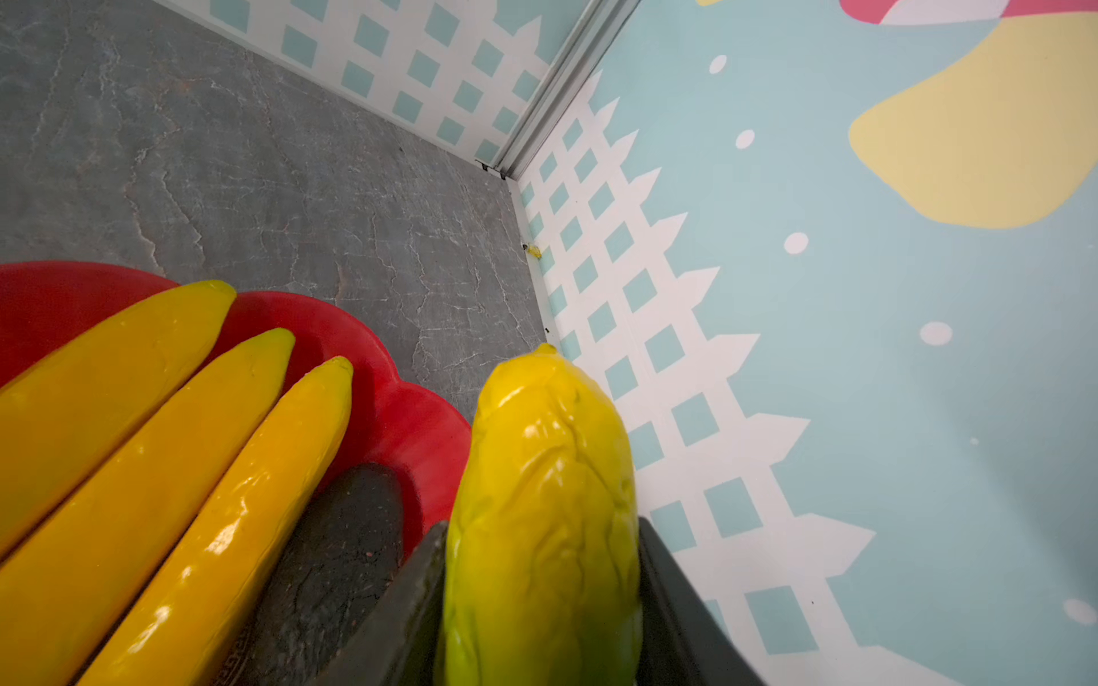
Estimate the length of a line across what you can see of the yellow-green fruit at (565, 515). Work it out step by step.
True size ≈ 3.7 cm
Endpoints: (452, 515), (636, 515)
Apparent size = 636 - 452 = 184 px
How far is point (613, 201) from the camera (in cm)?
40.9
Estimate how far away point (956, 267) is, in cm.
20.2
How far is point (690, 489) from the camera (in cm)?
28.7
